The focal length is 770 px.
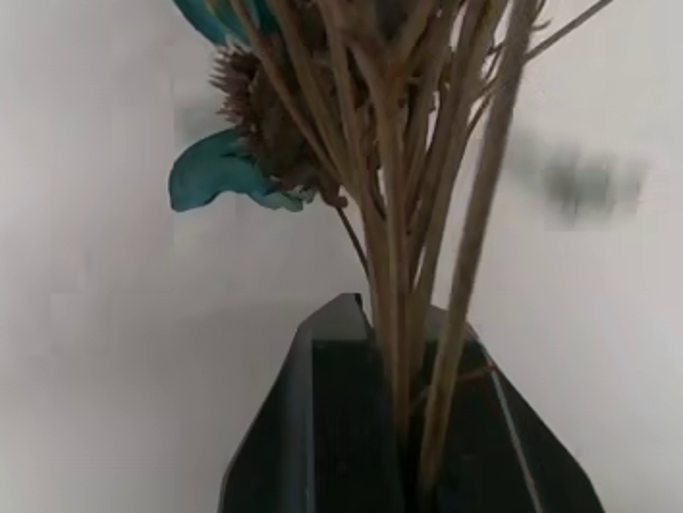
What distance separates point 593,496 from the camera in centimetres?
6.9

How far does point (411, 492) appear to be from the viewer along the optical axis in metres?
0.069

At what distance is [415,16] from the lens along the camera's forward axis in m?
0.078

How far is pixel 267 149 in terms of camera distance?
101 mm

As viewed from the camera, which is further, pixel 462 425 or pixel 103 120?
pixel 103 120

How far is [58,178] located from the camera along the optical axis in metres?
0.127

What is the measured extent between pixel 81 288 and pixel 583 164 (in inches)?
3.48

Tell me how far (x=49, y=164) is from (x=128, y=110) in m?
0.016

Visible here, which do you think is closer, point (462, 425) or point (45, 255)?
point (462, 425)

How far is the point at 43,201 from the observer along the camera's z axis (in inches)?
4.98

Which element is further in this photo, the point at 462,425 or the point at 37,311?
the point at 37,311

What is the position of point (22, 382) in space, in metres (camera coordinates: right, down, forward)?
(-0.052, 0.021, 0.121)

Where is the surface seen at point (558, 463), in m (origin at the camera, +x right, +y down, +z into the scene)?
(0.020, 0.019, 0.070)

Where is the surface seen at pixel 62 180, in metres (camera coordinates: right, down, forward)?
(-0.047, -0.013, 0.127)

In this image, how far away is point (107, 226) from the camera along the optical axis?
12.6cm

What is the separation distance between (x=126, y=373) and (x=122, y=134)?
0.040m

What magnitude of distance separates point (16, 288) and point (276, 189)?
51 mm

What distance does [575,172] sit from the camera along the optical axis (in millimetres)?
135

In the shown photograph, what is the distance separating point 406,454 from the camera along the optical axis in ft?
0.230

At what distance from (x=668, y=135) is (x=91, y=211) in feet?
0.333

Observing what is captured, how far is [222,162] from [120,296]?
0.104ft
